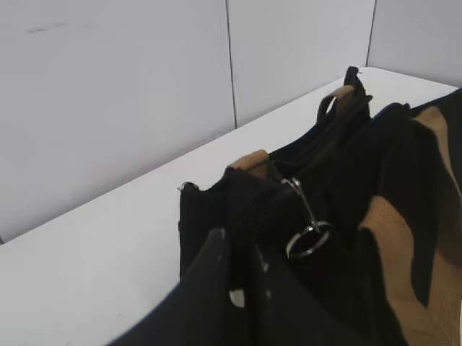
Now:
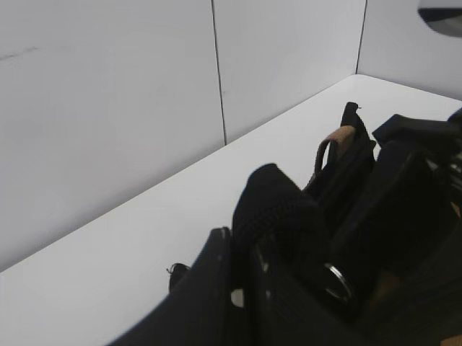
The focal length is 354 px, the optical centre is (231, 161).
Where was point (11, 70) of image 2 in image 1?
[38, 41]
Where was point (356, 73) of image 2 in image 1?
[367, 65]
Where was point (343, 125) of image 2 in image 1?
[344, 85]
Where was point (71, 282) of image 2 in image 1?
[87, 243]
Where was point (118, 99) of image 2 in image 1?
[134, 76]
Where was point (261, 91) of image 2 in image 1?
[271, 78]
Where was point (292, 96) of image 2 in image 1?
[302, 85]
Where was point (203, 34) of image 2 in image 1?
[216, 18]
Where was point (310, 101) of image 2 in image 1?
[320, 90]
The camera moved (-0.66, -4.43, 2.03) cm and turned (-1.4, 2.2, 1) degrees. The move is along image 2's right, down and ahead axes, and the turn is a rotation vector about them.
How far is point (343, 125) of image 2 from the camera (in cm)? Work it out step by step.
Match in image 1: (344, 85)
Lens distortion: small
Corrected for the turn = (344, 85) rotated by (1.4, -2.2, -1) degrees = (328, 75)
Parallax in y = 75 - 125 = -50 px
Pixels from centre = 75 - 161 = -86 px
Depth = (focal length × move down - pixels from centre × move ahead) / parallax = (354 × (-4.43) - (-86) × 2.03) / (-50) = (-1568.22 - (-174.58)) / (-50) = -1393.64 / (-50) = 27.9 cm
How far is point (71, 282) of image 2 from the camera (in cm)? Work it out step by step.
Match in image 1: (87, 243)
Lens distortion: small
Corrected for the turn = (87, 243) rotated by (1.4, -2.2, -1) degrees = (73, 238)
Parallax in y = 238 - 282 = -44 px
Pixels from centre = 238 - 161 = 77 px
Depth = (focal length × move down - pixels from centre × move ahead) / parallax = (354 × (-4.43) - 77 × 2.03) / (-44) = (-1568.22 - 156.31) / (-44) = -1724.53 / (-44) = 39.2 cm
